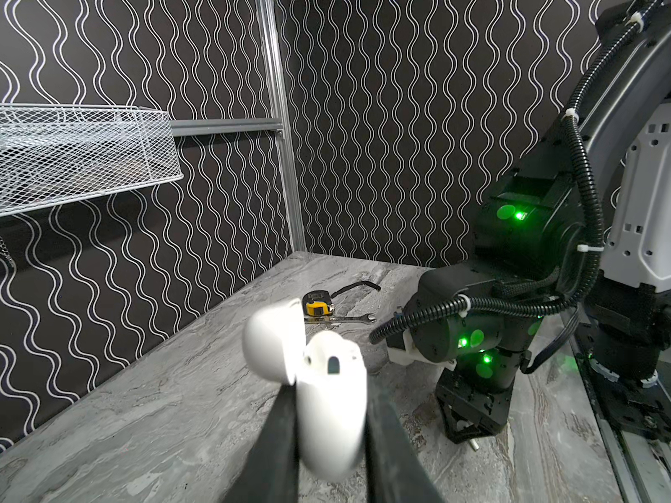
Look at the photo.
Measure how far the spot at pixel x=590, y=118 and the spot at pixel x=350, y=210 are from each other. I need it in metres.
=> About 0.692 metres.
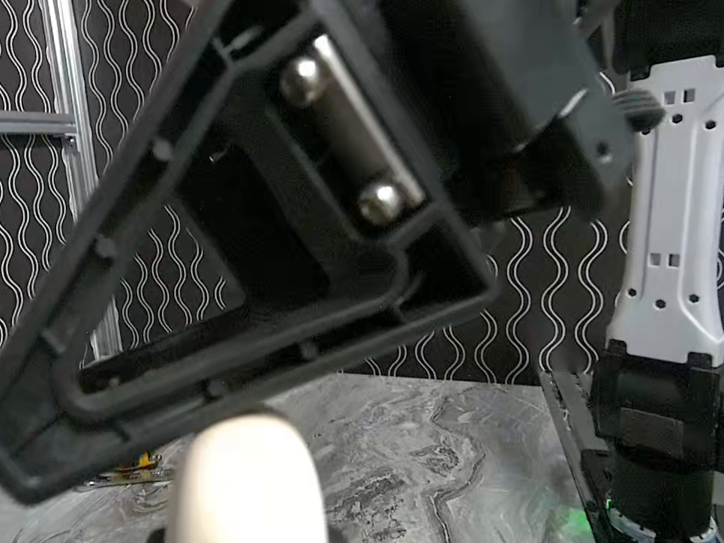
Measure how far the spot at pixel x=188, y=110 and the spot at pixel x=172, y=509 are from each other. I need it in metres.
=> About 0.057 metres.
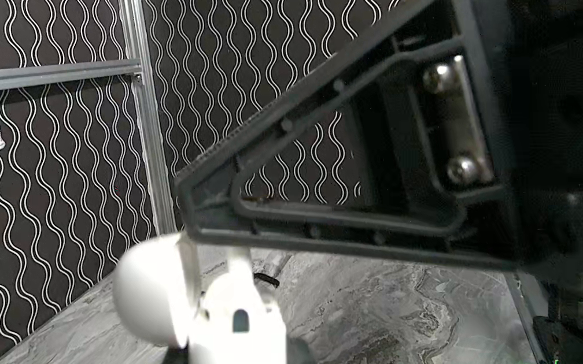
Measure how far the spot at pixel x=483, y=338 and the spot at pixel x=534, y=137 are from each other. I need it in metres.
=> About 0.557 metres.
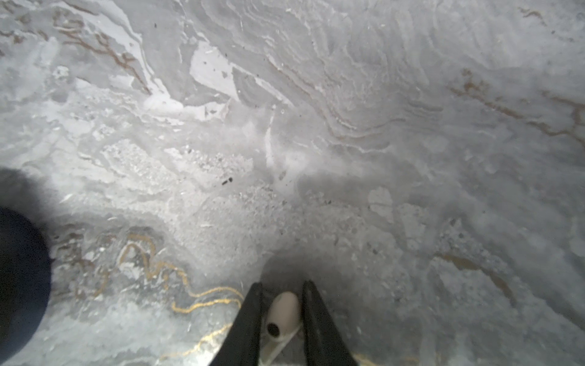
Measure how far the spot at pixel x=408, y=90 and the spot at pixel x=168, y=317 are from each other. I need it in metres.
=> About 0.159 metres.
